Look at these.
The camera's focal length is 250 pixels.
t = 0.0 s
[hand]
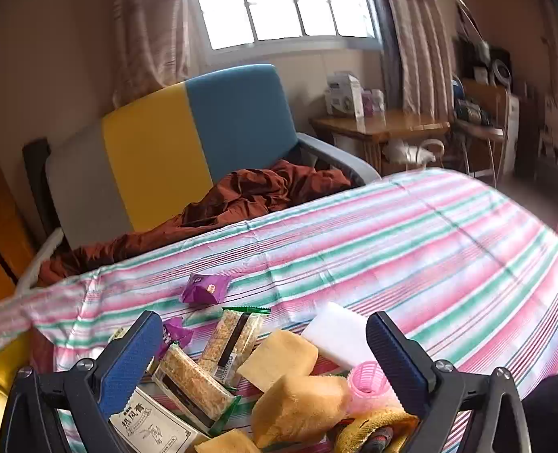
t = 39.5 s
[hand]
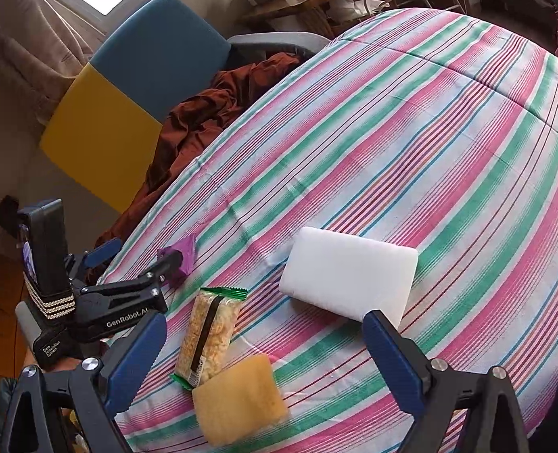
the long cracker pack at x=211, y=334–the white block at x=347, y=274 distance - 0.129 metres
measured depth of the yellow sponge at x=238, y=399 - 0.143 metres
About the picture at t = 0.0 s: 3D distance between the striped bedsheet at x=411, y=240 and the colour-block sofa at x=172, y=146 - 0.851 metres
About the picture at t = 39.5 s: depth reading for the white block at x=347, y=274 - 0.165 metres
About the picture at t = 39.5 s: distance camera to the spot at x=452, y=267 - 0.143 metres
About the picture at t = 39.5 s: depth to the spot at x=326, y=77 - 0.309 metres
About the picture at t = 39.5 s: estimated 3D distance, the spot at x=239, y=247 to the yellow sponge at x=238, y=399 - 0.150 metres
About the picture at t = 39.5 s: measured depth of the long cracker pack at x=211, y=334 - 0.199 metres
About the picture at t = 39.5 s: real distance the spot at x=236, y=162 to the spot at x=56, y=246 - 0.245 metres
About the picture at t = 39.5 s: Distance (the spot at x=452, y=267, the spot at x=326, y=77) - 0.299 metres
